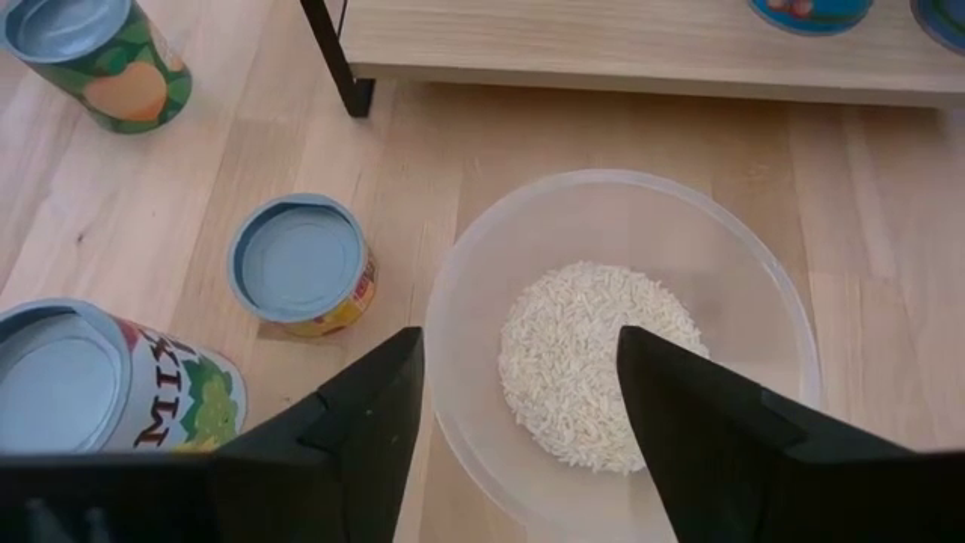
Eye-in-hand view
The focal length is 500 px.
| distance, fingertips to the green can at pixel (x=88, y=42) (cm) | 28.0 |
